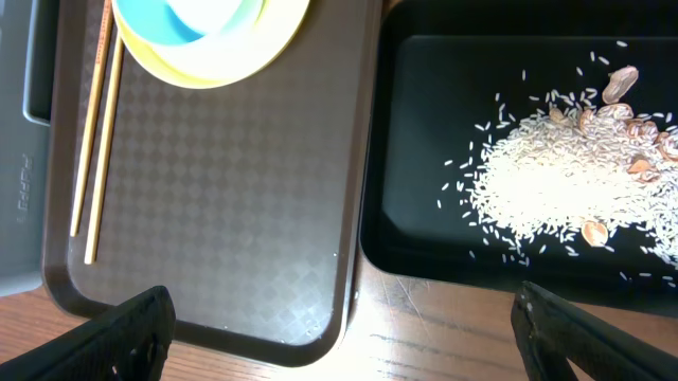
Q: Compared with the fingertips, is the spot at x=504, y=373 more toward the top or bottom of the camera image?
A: The spot at x=504, y=373 is closer to the bottom edge than the fingertips.
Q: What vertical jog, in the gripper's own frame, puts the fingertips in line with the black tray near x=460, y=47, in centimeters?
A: The up/down offset of the black tray near x=460, y=47 from the tool axis, in the tool frame, is 6.2 cm up.
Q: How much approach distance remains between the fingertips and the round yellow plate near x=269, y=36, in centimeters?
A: 23.7 cm more.
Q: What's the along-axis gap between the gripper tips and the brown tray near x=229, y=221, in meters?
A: It's 0.188 m.
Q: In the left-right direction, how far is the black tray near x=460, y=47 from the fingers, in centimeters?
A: About 9.2 cm to the right.
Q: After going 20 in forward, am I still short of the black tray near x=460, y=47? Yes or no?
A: no
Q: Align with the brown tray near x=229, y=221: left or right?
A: Left.
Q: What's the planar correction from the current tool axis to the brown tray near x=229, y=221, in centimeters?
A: In the gripper's frame, pointing the fingers straight at the brown tray near x=229, y=221 calls for a shift of 9.4 cm to the left and 7.9 cm down.
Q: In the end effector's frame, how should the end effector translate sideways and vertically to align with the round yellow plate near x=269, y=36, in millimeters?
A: Move the gripper 56 mm to the left and 68 mm up.
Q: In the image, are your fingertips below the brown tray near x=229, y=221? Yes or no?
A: Yes.
